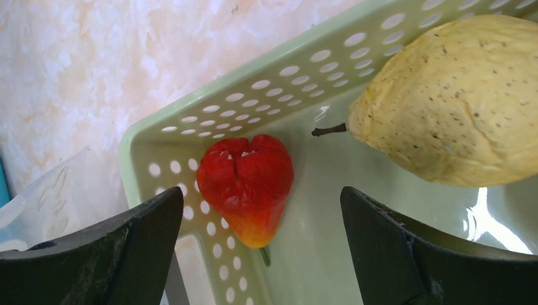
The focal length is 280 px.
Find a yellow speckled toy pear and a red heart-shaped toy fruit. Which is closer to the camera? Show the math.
Yellow speckled toy pear: at (457, 121), depth ≈ 9.9 cm
Red heart-shaped toy fruit: at (247, 185), depth ≈ 15.0 cm
Depths: 9.9 < 15.0
Closer: yellow speckled toy pear
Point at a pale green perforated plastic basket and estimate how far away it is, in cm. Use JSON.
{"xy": [266, 95], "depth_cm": 14.7}
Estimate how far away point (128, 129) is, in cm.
14.7
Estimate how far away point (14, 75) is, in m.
0.344
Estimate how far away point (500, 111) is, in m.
0.093
